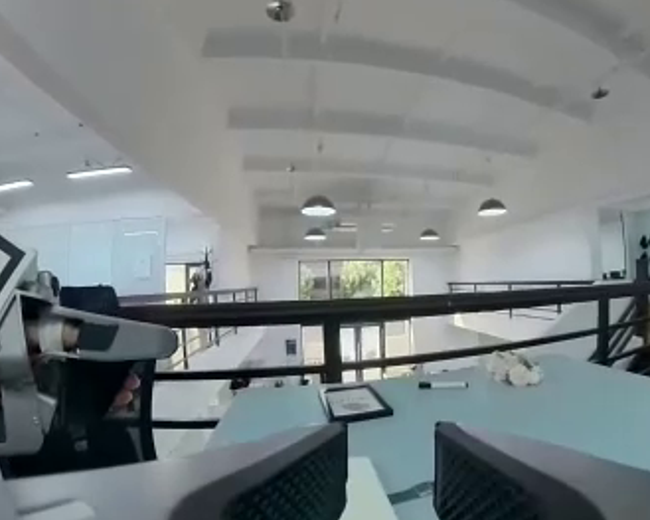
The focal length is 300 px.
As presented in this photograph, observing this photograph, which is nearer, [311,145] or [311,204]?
[311,204]

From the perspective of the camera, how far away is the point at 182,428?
0.94 metres

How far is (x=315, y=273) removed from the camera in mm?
6325

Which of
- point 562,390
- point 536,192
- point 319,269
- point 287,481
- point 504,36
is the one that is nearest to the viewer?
point 287,481

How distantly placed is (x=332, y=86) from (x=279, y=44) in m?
0.93

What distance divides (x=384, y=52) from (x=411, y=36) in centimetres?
38.2

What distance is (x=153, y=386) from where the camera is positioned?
33.48 inches

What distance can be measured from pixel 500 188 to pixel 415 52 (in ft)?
12.03

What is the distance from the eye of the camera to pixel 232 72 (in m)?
3.34

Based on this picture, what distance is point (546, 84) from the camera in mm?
2922

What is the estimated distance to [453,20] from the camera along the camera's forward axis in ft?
7.82

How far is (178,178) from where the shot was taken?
345.4cm

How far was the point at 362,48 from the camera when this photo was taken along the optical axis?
3.00 m

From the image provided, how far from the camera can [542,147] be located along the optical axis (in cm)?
432.6

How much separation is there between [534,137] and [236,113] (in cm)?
482.3

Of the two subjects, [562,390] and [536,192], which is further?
[536,192]

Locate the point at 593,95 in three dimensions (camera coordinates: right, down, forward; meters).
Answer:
(2.587, -1.747, 2.032)

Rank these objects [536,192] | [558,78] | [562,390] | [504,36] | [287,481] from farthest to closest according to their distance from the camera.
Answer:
[536,192], [558,78], [504,36], [562,390], [287,481]

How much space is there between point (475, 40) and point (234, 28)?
254.8 centimetres

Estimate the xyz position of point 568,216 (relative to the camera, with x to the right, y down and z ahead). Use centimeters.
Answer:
(419.8, -84.4, 411.4)

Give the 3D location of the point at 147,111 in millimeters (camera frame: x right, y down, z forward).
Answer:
(-1665, -1341, 2503)

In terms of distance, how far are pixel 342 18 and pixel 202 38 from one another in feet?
4.80

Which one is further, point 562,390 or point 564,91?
point 564,91
